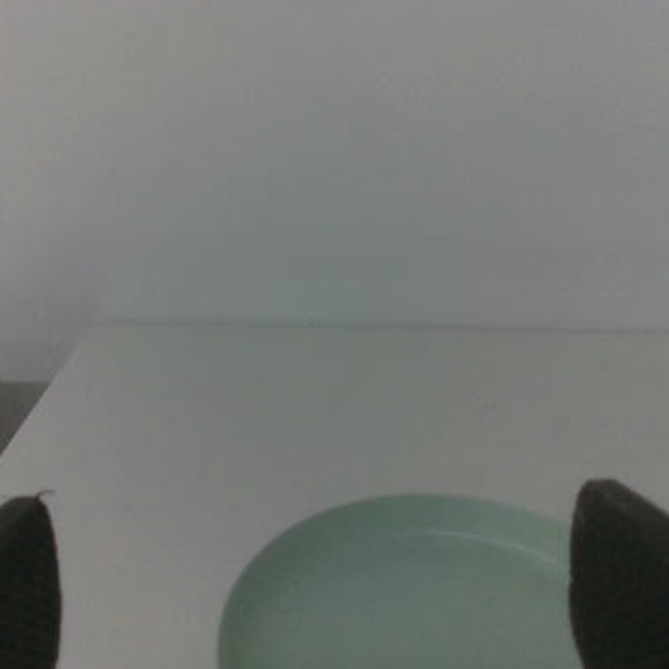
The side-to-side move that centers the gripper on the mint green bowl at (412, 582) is 5.4 cm to the right.
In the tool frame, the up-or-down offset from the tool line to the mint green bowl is 17.1 cm down.
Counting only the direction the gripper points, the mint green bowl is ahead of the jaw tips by 21.9 cm.
